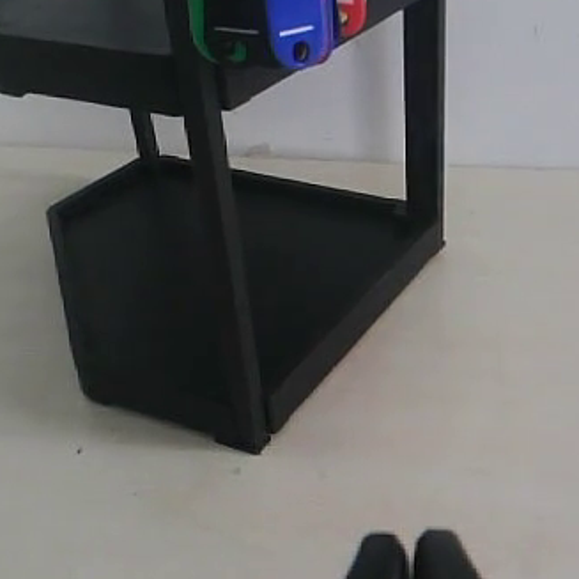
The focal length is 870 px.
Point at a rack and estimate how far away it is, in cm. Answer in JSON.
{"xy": [220, 287], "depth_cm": 35.7}
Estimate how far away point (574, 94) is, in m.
0.629
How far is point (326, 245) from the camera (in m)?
0.536
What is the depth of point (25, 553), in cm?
35.7
